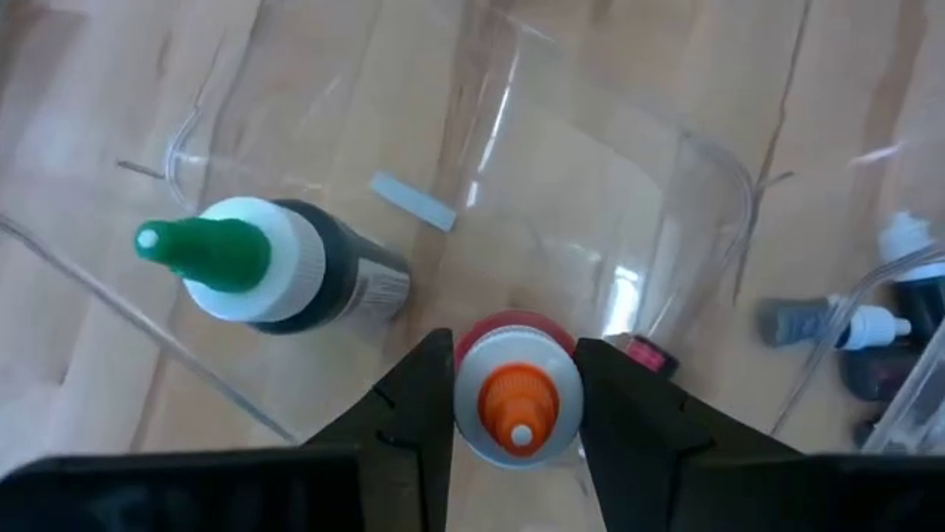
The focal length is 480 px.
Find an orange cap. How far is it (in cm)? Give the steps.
Position in the image: (520, 393)
Edges: (489, 376), (548, 435)
Span in the image = sqrt((548 - 489)^2 + (435 - 376)^2) = 83 px
True span ≈ 1.5 cm
Distance = focal length * true span / span in the image = 480 * 1.5 / 83 = 8.7 cm
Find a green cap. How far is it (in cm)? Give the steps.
Position in the image: (214, 251)
Edges: (201, 283), (203, 220)
Span in the image = sqrt((203 - 201)^2 + (283 - 220)^2) = 63 px
True span ≈ 1.1 cm
Distance = focal length * true span / span in the image = 480 * 1.1 / 63 = 8.4 cm
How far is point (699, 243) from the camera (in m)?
0.189
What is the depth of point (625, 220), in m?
0.191
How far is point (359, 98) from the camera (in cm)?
20.3
